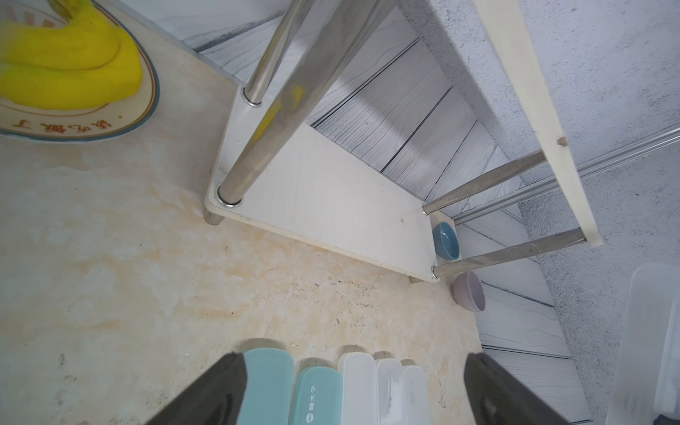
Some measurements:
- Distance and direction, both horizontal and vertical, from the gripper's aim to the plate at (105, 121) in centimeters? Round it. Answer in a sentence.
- In the plane perpendicular to the gripper's axis, the tool must move to align with the plate by 27 cm to the left and 7 cm up.
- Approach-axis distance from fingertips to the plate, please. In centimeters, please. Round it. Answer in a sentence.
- Looking down the gripper's axis, the fingertips are behind the plate by 22 cm.
